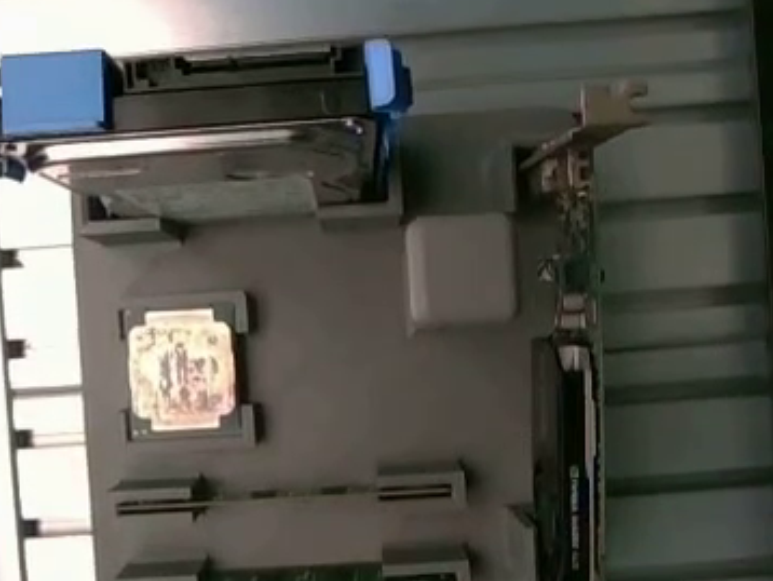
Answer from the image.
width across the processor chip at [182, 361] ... 4.4 centimeters
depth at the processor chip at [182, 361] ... 34.9 centimeters
